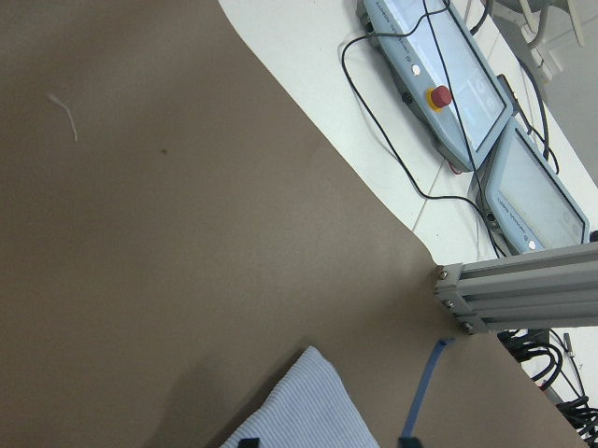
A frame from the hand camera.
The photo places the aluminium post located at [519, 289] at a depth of 0.345 meters.
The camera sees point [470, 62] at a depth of 0.708 meters.
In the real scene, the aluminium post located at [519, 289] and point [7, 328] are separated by 0.343 meters, point to point.
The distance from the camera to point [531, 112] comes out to 0.893 meters.
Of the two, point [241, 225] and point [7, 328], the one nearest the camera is point [7, 328].
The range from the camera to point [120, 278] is 0.239 meters.
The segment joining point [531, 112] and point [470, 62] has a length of 0.274 meters.
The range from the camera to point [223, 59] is 0.315 meters.
